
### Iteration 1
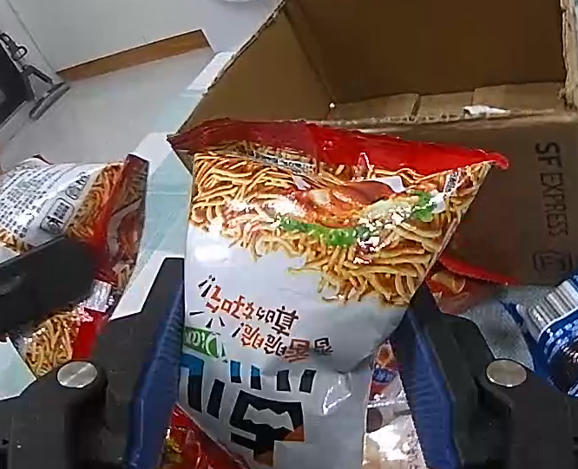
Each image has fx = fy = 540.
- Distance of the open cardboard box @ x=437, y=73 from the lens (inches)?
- 14.7 inches
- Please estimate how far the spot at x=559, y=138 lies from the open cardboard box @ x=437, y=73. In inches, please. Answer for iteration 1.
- 8.4 inches
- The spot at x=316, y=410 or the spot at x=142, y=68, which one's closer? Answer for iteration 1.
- the spot at x=316, y=410

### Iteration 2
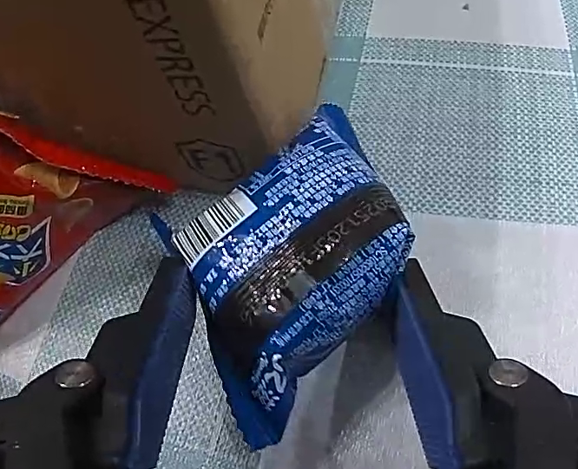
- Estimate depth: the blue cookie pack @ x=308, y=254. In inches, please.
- 4.7 inches
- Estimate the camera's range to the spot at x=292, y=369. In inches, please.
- 4.7 inches
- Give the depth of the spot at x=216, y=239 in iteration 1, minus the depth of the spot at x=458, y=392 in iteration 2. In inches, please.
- 1.2 inches
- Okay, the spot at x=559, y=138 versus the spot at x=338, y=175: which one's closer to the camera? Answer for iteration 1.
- the spot at x=338, y=175

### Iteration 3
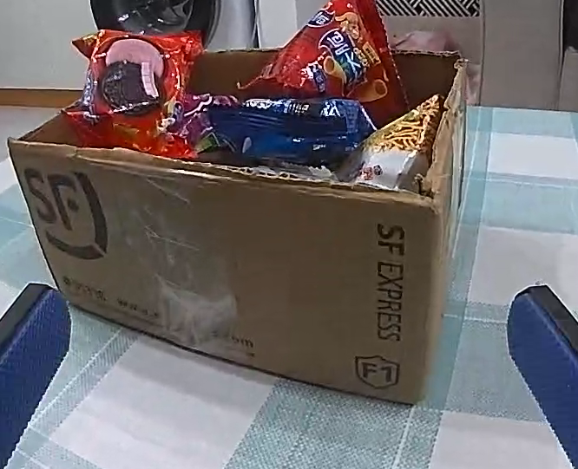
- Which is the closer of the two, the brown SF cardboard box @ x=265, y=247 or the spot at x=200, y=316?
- the brown SF cardboard box @ x=265, y=247
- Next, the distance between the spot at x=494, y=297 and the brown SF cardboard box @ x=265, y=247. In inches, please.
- 6.1 inches
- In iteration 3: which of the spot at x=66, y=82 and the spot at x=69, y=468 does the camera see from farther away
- the spot at x=66, y=82
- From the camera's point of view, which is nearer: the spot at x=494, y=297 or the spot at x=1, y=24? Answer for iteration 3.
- the spot at x=494, y=297
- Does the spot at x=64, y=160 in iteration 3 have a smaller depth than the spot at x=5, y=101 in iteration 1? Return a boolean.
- true
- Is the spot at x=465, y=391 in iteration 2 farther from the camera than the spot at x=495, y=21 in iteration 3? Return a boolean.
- false
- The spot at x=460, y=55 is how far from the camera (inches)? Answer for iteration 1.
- 13.9 inches
